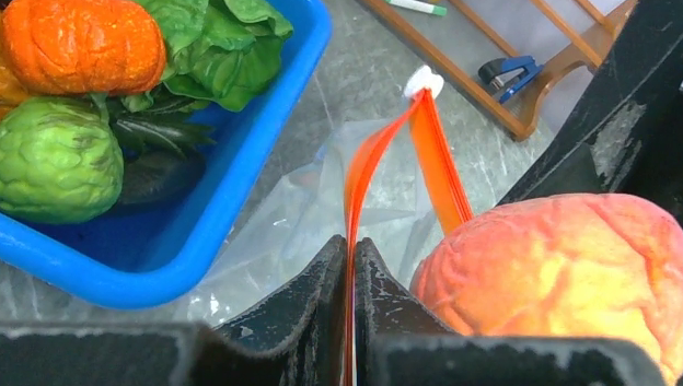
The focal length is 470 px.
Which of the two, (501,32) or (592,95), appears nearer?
(592,95)

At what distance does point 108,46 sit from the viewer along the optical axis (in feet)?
0.819

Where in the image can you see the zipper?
[432,160]

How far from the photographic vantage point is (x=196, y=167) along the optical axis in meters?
0.387

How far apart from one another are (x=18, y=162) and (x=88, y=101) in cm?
5.2

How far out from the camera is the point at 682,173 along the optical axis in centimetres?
15.5

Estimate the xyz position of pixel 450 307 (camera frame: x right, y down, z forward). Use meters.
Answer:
(0.023, 0.024, 0.099)

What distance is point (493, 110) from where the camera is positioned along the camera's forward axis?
0.683 m

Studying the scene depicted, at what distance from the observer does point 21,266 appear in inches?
8.81

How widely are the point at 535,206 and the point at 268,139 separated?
23.6 centimetres

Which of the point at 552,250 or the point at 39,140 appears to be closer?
the point at 552,250

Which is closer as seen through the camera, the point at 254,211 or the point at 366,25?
the point at 254,211

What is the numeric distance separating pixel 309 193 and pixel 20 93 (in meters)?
0.245

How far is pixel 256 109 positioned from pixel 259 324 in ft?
0.957

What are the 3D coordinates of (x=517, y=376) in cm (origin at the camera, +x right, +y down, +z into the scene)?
(1.2, 1.3, 3.2)

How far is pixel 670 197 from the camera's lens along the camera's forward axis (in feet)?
0.525

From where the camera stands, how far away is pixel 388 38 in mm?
659

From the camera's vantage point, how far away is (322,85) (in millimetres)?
553
